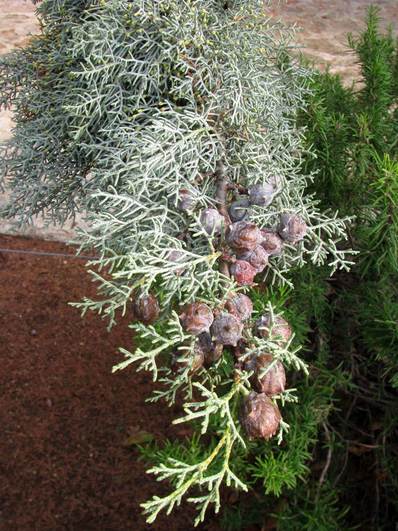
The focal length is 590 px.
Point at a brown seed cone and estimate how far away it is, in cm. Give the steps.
Position in the image: (258, 416)
Endpoints: (249, 393), (267, 440)
Apparent span = √((267 - 249)² + (440 - 393)²) = 50 px
Real span ≈ 2.3 cm
Depth = focal length × real span / apparent span = 590 × 2.3 / 50 = 27.1 cm
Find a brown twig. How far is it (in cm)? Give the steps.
Position in the image: (227, 220)
Endpoints: (221, 156), (230, 313)
Apparent span = √((230 - 221)² + (313 - 156)²) = 157 px
Real span ≈ 9.1 cm
Depth = focal length × real span / apparent span = 590 × 9.1 / 157 = 34.2 cm
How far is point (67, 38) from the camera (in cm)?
43.0
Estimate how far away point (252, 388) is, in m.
0.28
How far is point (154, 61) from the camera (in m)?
0.37
